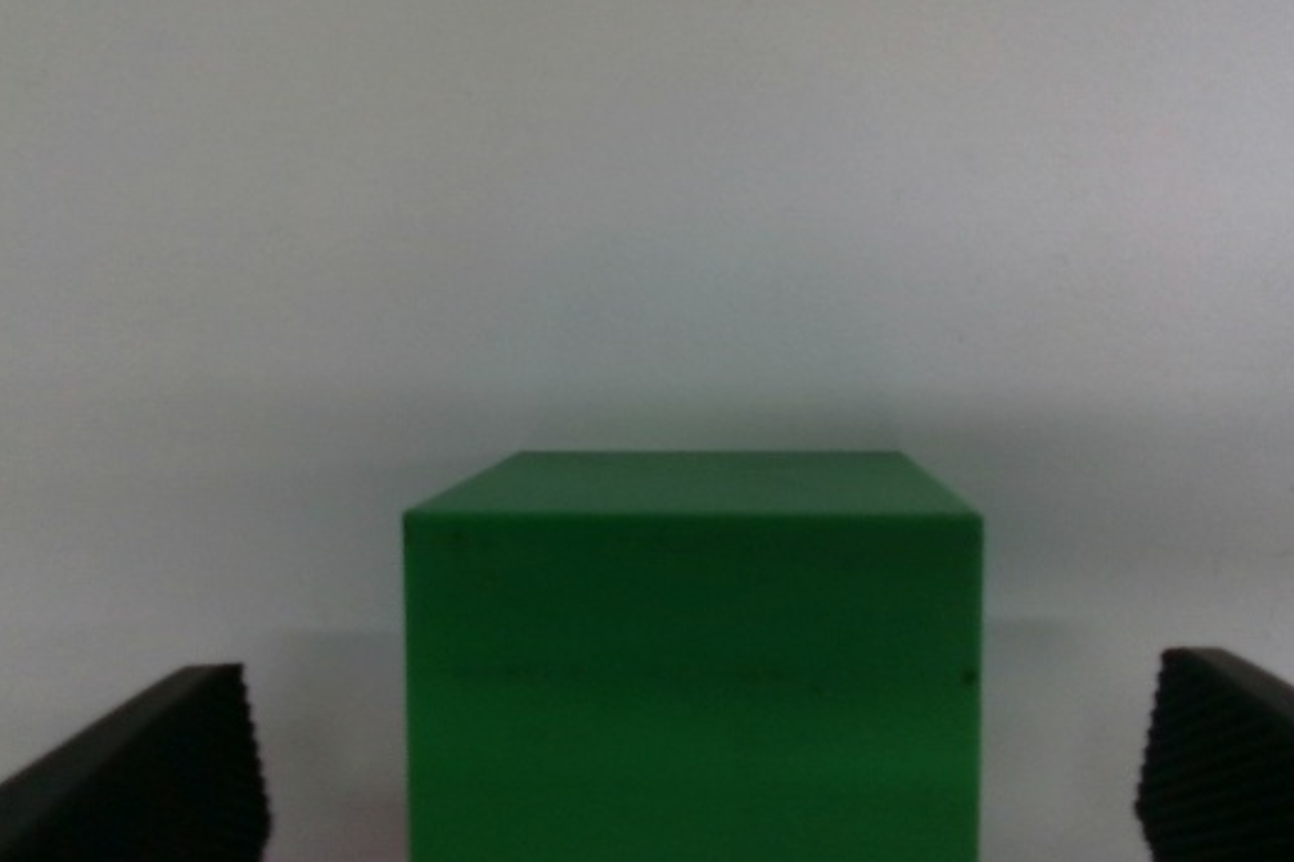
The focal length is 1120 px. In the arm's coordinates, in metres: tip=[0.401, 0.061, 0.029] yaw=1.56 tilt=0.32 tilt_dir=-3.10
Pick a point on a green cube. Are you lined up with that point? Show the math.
Green cube: pixel (692, 662)
Spot straight below the gripper: (721, 746)
Error right in the picture: about -0.003 m
Error up in the picture: about 0.013 m
Picture right, in the arm's axes = (cos(yaw), sin(yaw)) = (cos(1.56), sin(1.56)) = (0.011, 1.000)
Picture up, in the arm's axes = (-sin(yaw), cos(yaw)) = (-1.000, 0.011)
Move = error right * picture right + error up * picture up = -0.003 * (0.011, 1.000) + 0.013 * (-1.000, 0.011) = (-0.013, -0.003) m
New position = tip + move = (0.401, 0.061) + (-0.013, -0.003) = (0.388, 0.058) m
Length of the move = sqrt((-0.013)^2 + (-0.003)^2) = 0.013 m
Lined up (within 0.02 m)? 0.013 < 0.02, so yes
